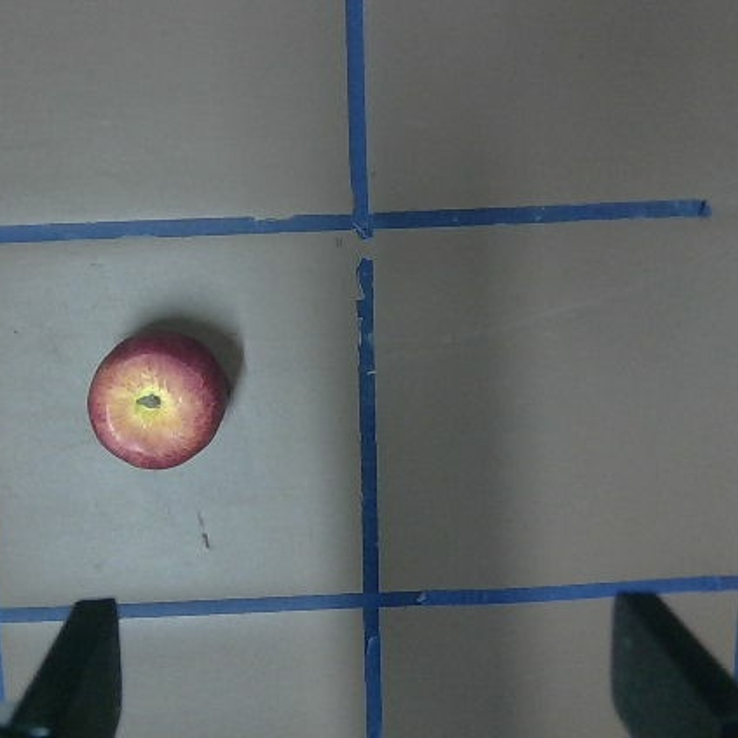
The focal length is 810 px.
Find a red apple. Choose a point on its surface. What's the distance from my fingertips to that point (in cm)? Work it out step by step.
Where the fingertips would meet: pixel (360, 612), depth ≈ 16.0 cm
Red apple: pixel (159, 389), depth ≈ 42.6 cm
Forward = object depth - fingertip depth = 42.6 - 16.0 = 26.6 cm
Right of the fingertips ≈ -8.5 cm
Down from the fingertips ≈ -2.2 cm
Total distance = √(forward² + right² + down²) = √(26.6² + (-8.5)² + (-2.2)²) = 28.0 cm
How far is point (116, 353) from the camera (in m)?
0.434
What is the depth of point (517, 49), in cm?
46.0
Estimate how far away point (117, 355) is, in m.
0.431
